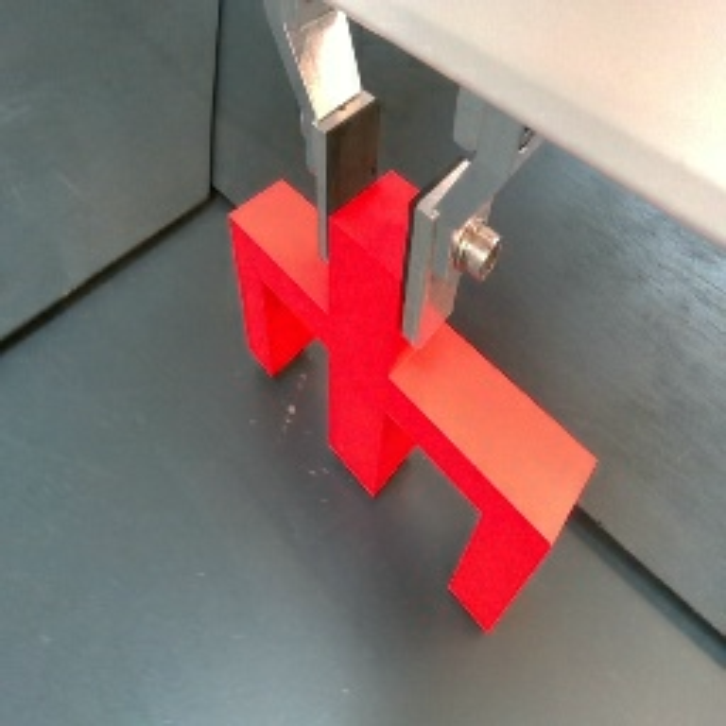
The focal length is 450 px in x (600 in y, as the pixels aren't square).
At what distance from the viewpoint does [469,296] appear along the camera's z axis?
228 millimetres

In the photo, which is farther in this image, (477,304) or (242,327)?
(242,327)

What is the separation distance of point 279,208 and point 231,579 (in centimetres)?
12.4

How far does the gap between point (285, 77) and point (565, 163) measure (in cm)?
18.0

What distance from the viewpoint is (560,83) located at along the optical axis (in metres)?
0.062

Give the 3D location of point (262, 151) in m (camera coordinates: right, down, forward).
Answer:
(-0.062, -0.108, 0.298)

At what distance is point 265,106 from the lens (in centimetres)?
29.7

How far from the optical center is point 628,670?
176 millimetres

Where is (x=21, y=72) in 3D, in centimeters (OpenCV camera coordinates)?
(-19.0, -12.6, 25.2)

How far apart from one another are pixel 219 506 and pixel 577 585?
0.534 feet

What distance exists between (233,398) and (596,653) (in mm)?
189

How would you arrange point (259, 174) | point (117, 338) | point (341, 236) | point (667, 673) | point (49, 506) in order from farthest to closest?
1. point (259, 174)
2. point (117, 338)
3. point (49, 506)
4. point (667, 673)
5. point (341, 236)

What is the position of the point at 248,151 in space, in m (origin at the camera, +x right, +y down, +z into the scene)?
(-0.073, -0.111, 0.304)

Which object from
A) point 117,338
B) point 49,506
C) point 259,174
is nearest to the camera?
point 49,506

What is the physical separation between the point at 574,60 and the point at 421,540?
0.168 m

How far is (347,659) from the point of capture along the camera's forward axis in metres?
0.177

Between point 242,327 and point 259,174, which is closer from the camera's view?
point 242,327

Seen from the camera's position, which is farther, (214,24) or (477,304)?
(214,24)

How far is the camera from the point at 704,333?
0.592 feet

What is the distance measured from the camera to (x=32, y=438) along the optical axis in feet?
0.729

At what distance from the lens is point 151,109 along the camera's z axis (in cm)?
29.2

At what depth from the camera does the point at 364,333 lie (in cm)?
15.7

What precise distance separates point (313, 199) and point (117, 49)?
14.6cm
